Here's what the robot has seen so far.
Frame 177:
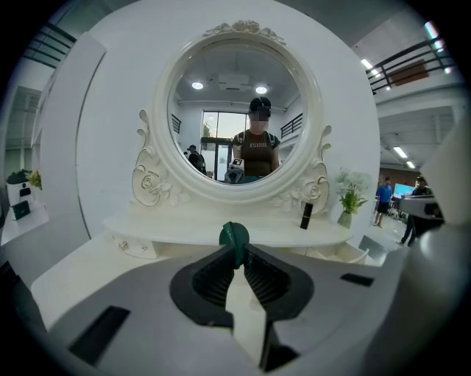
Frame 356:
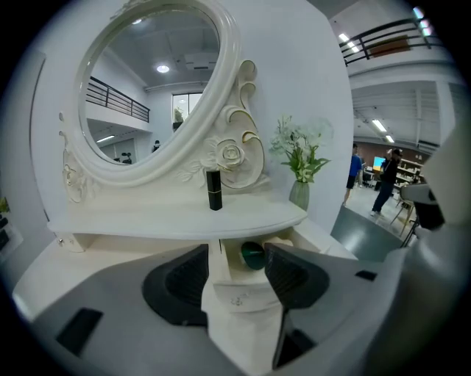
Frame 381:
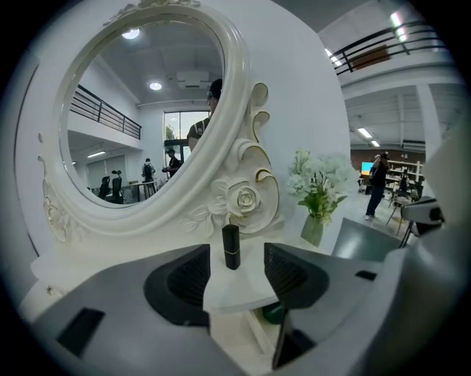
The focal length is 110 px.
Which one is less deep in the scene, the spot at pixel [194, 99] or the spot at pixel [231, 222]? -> spot at pixel [231, 222]
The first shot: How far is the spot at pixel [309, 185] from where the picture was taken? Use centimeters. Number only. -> 30.9
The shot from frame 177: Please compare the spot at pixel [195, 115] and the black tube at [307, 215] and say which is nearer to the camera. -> black tube at [307, 215]
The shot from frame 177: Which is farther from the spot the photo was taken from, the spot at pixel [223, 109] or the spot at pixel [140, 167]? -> spot at pixel [223, 109]
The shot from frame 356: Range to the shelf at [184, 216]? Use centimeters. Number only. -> 18.5
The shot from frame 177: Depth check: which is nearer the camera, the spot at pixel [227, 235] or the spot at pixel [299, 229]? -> spot at pixel [227, 235]
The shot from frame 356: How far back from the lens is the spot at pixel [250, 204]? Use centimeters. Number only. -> 22.6
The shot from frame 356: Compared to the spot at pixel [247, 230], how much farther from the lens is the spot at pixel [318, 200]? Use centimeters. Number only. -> 28.0
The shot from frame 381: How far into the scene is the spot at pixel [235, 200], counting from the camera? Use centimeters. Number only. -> 19.0
